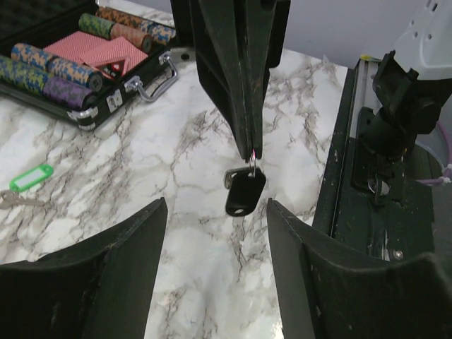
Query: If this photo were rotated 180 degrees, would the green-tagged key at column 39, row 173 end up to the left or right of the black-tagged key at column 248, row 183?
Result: right
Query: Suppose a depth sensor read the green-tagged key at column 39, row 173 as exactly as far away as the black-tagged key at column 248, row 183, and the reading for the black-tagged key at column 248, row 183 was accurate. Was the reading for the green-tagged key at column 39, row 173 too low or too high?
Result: too low
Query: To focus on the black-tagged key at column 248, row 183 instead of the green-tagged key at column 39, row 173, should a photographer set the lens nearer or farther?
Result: nearer
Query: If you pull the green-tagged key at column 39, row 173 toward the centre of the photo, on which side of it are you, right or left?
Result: right
